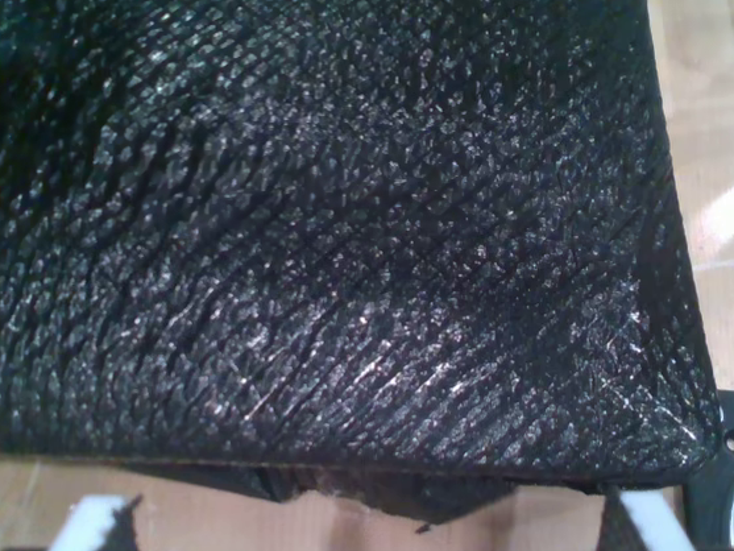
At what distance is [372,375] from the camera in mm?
269

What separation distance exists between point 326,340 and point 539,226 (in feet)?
0.306

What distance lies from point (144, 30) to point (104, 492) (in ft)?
0.646

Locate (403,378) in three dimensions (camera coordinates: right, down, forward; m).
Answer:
(0.012, 0.035, 0.268)

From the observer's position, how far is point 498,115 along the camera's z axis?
0.331 m

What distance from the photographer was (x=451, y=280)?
0.287 meters

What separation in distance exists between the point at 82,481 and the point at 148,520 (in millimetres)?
34

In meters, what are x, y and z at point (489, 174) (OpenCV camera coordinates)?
(0.048, -0.039, 0.314)

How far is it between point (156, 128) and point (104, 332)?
0.089 m

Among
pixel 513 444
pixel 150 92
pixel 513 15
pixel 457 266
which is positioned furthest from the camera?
pixel 513 15

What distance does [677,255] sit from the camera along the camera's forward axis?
30.5 cm

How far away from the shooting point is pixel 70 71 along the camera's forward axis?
33.7 cm

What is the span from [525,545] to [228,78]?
0.760ft

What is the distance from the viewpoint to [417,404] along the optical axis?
265mm

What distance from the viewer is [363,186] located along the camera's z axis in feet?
1.010

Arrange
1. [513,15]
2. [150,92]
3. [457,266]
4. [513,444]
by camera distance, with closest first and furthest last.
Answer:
[513,444]
[457,266]
[150,92]
[513,15]

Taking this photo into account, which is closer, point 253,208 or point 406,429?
point 406,429

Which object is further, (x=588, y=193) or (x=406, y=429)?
(x=588, y=193)

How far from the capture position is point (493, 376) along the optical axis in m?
0.270

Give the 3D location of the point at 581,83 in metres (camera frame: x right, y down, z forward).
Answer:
(0.092, -0.082, 0.345)

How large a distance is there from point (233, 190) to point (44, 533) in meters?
0.167

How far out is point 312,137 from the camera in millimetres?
320

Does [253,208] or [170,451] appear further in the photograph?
[253,208]
